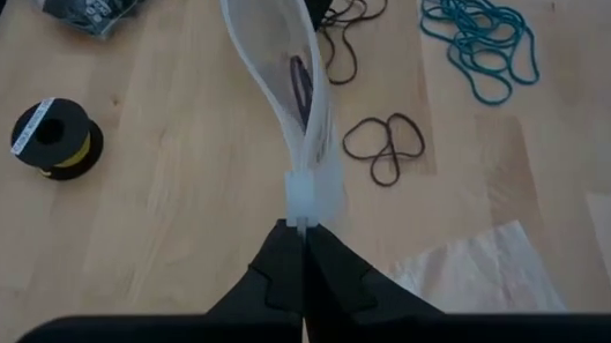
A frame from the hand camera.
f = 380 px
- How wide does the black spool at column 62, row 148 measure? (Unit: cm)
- around 7.4 centimetres
